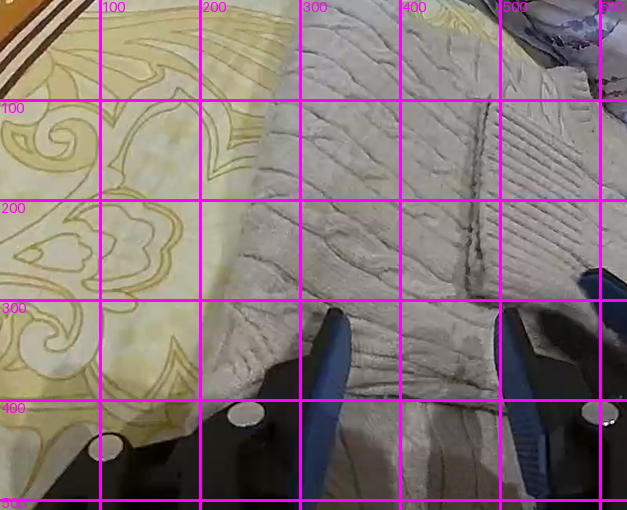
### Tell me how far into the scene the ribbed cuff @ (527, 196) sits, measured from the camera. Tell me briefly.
Approximately 6.9 in.

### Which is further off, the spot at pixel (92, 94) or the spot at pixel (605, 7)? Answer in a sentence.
The more distant is the spot at pixel (605, 7).

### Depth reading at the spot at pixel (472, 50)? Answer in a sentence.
The spot at pixel (472, 50) sits about 7.8 in away.

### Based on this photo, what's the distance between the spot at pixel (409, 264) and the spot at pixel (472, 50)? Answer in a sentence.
My estimate is 4.7 in.

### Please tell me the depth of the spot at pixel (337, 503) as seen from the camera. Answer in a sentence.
The spot at pixel (337, 503) sits about 4.4 in away.

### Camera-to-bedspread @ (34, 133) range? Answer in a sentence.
The depth is 4.7 in.

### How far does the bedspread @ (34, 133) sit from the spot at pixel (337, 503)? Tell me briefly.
5.1 in or so.

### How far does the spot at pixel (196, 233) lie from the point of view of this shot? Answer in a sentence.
It's 5.1 in away.

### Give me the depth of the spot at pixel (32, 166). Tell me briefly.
Depth: 4.6 in.

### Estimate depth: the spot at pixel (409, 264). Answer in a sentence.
That's 5.6 in.

